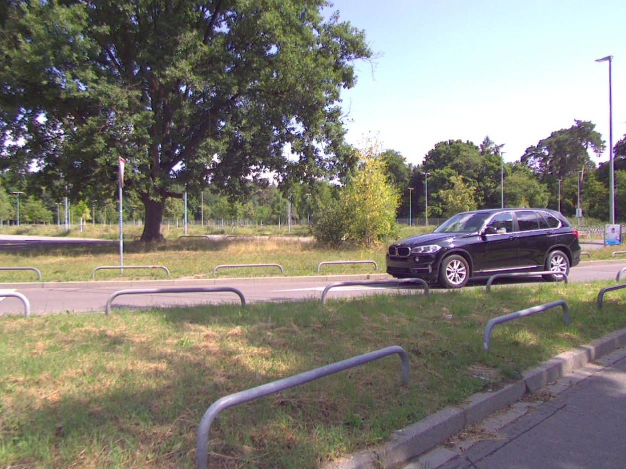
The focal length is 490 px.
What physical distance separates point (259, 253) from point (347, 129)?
810 centimetres

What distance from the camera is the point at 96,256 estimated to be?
1861cm

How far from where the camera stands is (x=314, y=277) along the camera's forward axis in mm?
13021

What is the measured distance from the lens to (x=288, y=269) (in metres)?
14.1

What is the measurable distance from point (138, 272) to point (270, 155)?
10.5 meters

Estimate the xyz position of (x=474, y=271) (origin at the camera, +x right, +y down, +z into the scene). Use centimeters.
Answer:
(346, 76, 1098)

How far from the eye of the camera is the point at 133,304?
827 cm

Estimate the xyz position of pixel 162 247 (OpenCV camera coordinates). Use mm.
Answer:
(-6997, 563, 22448)

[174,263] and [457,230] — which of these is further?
[174,263]

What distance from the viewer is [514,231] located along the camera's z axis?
11.6 meters

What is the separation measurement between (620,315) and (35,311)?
824 cm

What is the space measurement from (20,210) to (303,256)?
55.6 m

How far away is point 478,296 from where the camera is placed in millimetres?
8120

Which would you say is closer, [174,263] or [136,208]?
[174,263]

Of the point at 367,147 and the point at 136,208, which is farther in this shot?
the point at 136,208

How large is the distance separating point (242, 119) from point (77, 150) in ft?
21.2

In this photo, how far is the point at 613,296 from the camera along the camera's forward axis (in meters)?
8.05

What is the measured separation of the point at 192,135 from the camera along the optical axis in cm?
2559

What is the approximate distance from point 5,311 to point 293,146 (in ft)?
54.0

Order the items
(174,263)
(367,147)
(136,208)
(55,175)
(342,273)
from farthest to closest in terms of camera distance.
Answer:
(136,208)
(55,175)
(367,147)
(174,263)
(342,273)

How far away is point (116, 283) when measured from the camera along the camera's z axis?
11.5 m

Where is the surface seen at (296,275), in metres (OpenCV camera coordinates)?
(-0.43, 1.03, 12.89)

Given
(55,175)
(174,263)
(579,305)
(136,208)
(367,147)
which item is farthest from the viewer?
(136,208)
